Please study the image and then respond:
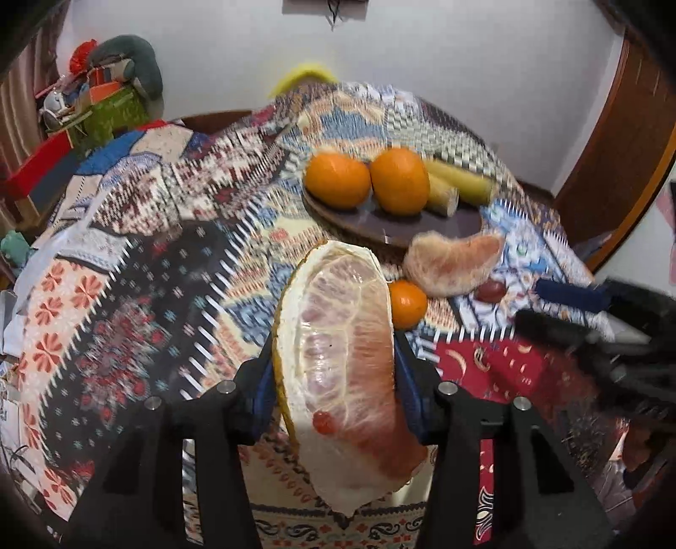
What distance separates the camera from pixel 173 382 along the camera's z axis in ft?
0.378

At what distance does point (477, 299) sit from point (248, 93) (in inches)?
59.15

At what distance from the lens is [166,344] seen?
0.129 m

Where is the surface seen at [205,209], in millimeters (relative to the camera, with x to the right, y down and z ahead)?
(-118, -56, 205)

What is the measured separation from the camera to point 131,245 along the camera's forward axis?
0.660ft

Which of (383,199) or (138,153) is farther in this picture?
(138,153)

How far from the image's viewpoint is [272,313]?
161mm

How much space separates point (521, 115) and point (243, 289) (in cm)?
197.5

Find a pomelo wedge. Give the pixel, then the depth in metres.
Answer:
[342,363], 0.091 metres

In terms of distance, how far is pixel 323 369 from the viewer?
0.286 feet

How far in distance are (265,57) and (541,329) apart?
151.1 cm

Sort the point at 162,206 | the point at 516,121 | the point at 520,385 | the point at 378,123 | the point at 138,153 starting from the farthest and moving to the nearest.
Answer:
1. the point at 516,121
2. the point at 138,153
3. the point at 378,123
4. the point at 162,206
5. the point at 520,385

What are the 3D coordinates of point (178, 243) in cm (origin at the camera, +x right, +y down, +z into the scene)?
(-12.8, -2.3, 17.8)

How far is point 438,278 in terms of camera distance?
0.185m

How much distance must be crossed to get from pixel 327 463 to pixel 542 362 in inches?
7.16

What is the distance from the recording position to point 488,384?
14.0 cm

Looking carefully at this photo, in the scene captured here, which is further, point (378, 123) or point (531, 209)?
point (378, 123)

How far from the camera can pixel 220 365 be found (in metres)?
0.129

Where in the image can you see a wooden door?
(625, 139)
